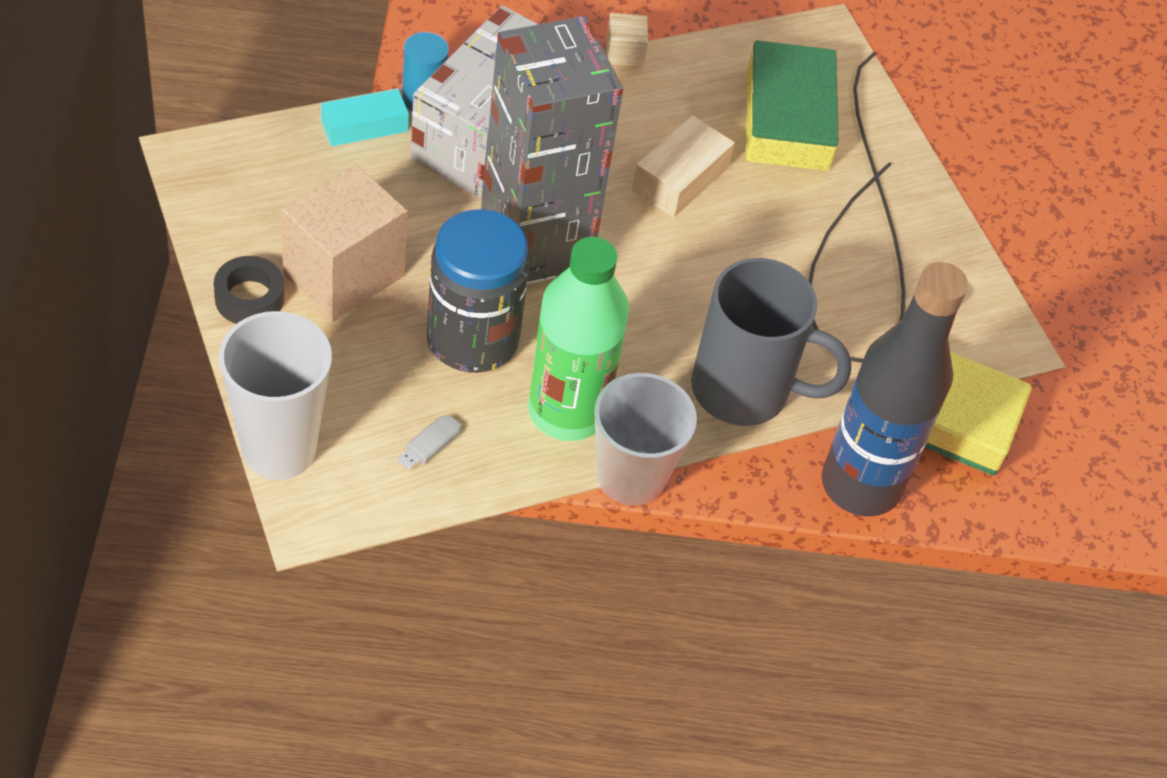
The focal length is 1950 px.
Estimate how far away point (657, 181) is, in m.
1.504
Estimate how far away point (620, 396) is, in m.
1.340
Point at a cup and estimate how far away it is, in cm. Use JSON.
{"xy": [644, 428], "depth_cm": 136.9}
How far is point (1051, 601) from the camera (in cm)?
221.0
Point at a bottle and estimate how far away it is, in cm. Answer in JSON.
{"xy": [578, 342], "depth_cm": 129.2}
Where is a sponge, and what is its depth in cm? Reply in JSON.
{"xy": [791, 106], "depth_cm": 155.6}
